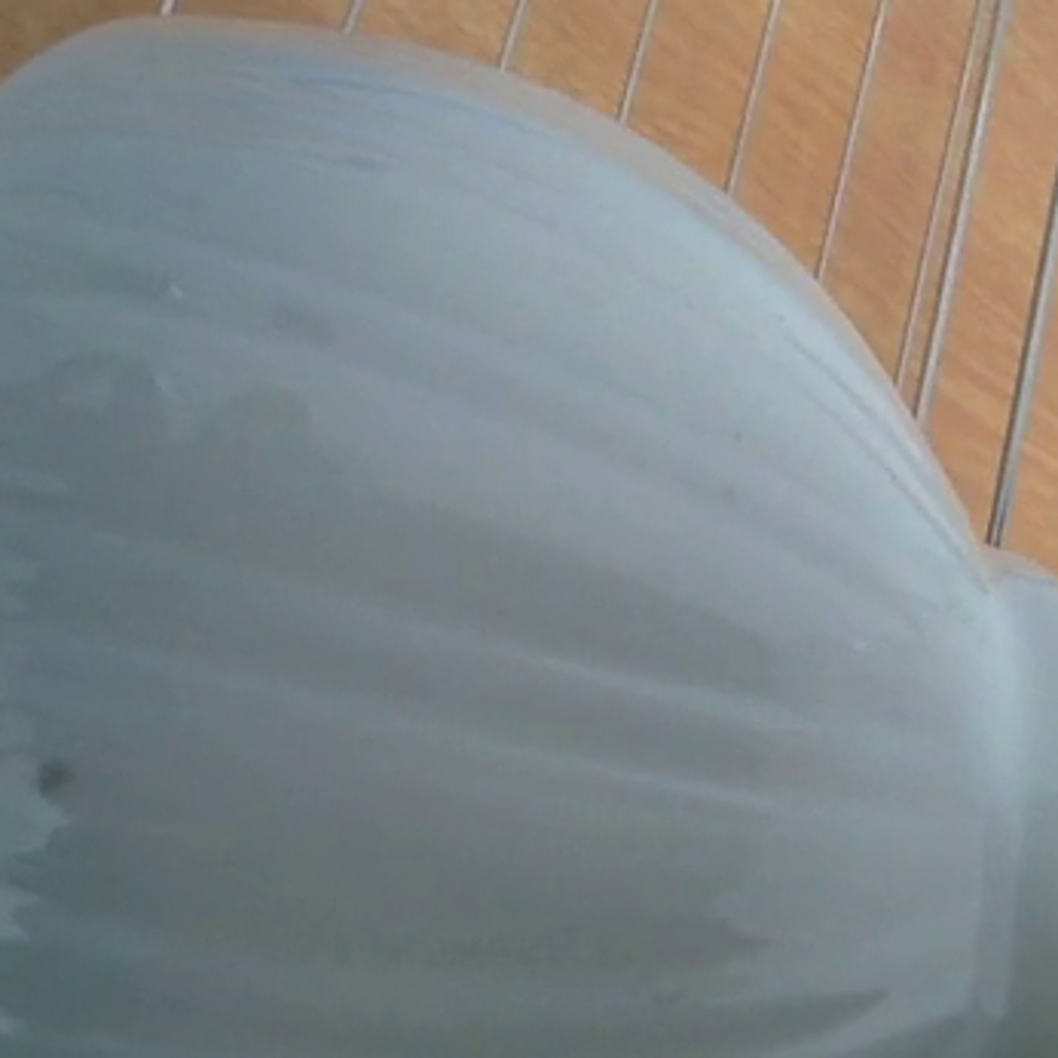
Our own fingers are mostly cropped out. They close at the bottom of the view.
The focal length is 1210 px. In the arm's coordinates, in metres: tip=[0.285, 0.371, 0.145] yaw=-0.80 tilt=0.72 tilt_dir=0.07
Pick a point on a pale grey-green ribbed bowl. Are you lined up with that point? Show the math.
Pale grey-green ribbed bowl: pixel (392, 753)
Where the gripper would land if lowered straight down: (479, 1044)
Gap right in the image ≈ -0.022 m
Gap up in the image ≈ 0.024 m
Image right, in the arm's axes = (cos(yaw), sin(yaw)) = (cos(-0.80), sin(-0.80)) = (0.697, -0.717)
Image up, in the arm's axes = (-sin(yaw), cos(yaw)) = (0.717, 0.697)
Move = gap right × image right + gap up × image up = -0.022 × (0.697, -0.717) + 0.024 × (0.717, 0.697) = (0.002, 0.033) m
Target = tip + move = (0.285, 0.371) + (0.002, 0.033) = (0.287, 0.404) m
Distance to move = √(0.002² + 0.033²) = 0.033 m
Lined up (within 0.02 m)? 0.033 ≥ 0.02, so no
